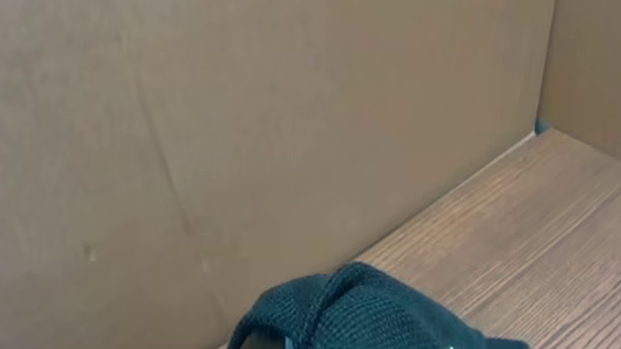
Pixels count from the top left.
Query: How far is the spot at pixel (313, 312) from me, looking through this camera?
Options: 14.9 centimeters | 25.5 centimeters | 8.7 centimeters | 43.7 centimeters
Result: 8.7 centimeters
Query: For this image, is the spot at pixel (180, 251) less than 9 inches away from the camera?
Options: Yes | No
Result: No
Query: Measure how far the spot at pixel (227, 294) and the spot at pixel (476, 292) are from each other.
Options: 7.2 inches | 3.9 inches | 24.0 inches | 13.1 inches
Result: 13.1 inches
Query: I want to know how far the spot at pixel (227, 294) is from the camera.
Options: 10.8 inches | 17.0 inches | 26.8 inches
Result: 26.8 inches
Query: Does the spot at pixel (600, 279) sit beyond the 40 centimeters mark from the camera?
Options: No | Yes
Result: Yes
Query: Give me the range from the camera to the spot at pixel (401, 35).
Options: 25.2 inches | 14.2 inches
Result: 25.2 inches
